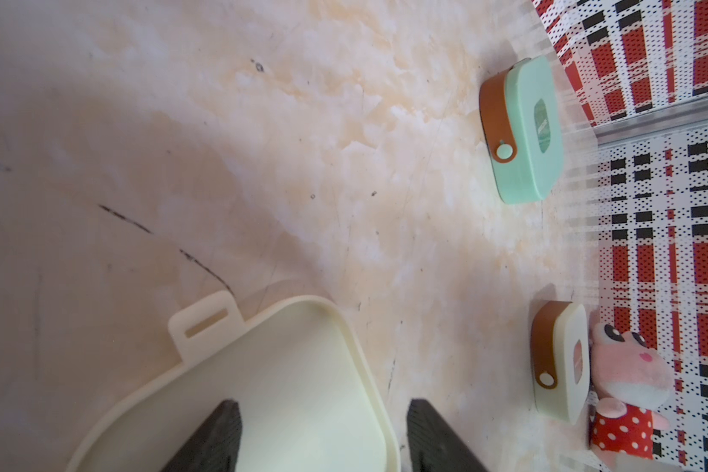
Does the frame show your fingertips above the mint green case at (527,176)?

No.

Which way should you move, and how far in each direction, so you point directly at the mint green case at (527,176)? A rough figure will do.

Correction is 17 cm to the right and 3 cm up.

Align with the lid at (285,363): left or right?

My answer: left.

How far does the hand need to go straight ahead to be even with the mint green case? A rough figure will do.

It's 17 cm.

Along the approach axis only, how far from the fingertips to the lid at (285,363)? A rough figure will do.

Around 2 cm forward.

